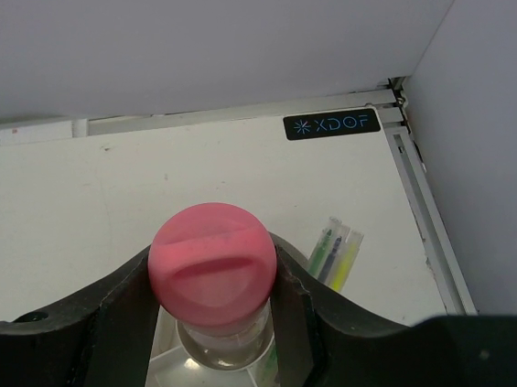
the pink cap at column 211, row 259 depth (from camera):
11.7 cm.
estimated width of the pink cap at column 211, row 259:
4.3 cm.
